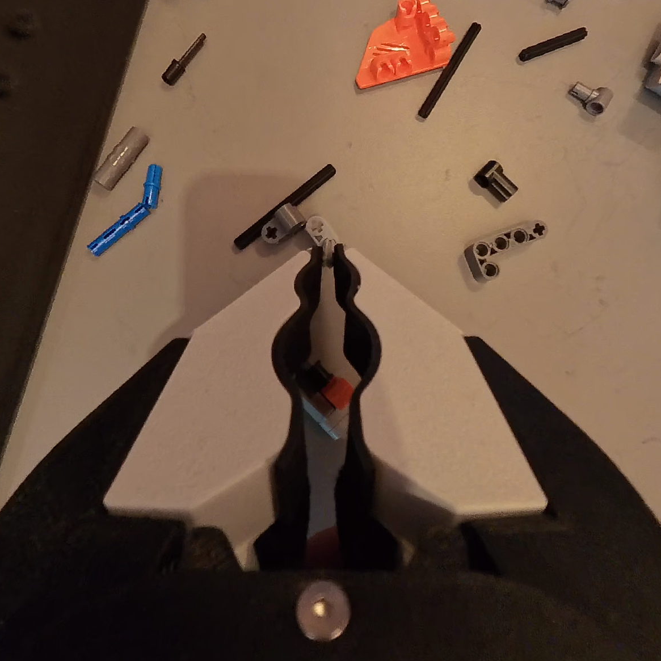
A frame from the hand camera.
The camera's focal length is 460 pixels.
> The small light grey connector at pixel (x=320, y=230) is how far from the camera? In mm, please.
167 mm
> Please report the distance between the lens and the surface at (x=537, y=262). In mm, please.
178 mm
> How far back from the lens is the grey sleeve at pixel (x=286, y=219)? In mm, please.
160 mm
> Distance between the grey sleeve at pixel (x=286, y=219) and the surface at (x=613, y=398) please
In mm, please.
141 mm
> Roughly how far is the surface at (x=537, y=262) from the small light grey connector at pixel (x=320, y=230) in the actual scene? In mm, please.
86 mm
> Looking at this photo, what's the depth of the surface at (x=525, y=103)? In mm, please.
181 mm
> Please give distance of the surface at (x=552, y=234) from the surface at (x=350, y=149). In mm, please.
87 mm
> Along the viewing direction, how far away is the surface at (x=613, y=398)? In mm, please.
178 mm
